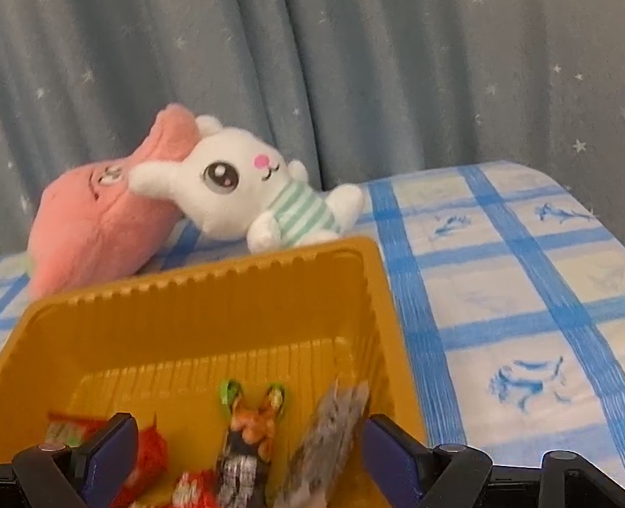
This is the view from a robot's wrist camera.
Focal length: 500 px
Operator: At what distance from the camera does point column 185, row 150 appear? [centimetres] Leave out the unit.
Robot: 42.6
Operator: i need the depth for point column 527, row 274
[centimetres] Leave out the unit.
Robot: 39.0
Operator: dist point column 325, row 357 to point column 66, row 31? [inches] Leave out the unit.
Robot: 22.1
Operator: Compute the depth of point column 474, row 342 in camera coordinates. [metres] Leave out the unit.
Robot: 0.332
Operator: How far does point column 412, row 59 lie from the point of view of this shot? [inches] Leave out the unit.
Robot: 23.2
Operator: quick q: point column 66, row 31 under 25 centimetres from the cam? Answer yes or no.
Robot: No.
